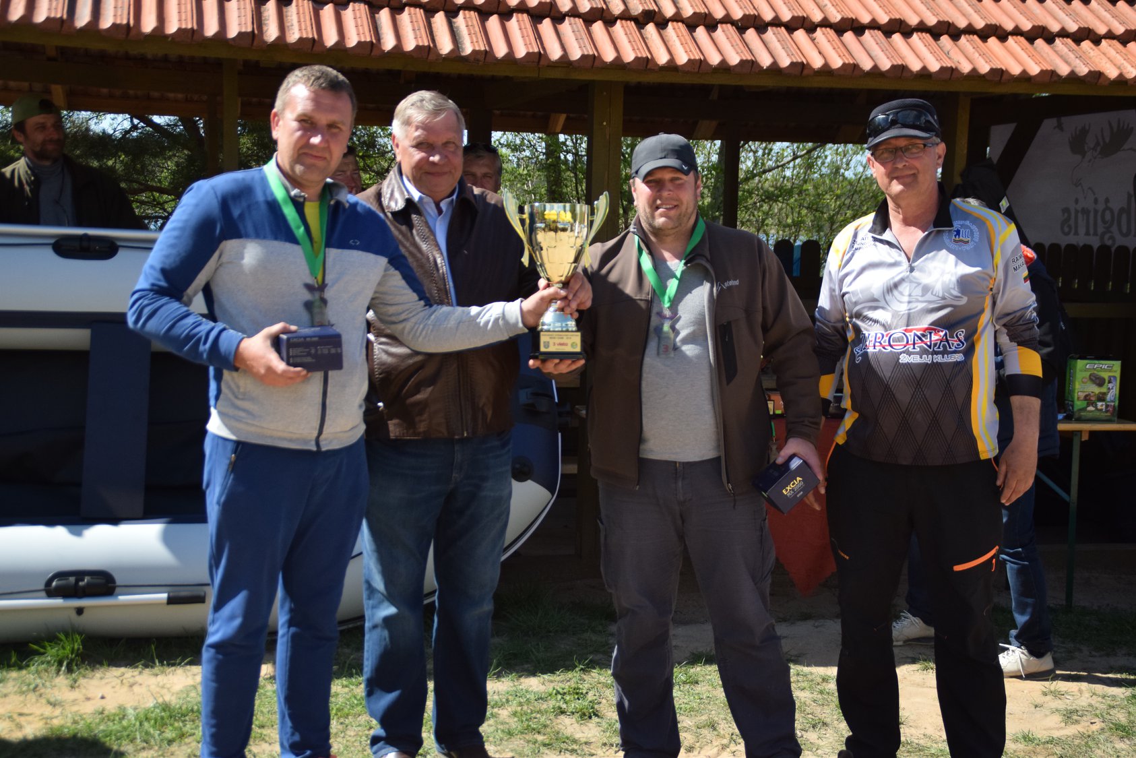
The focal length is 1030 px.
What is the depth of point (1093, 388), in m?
5.074
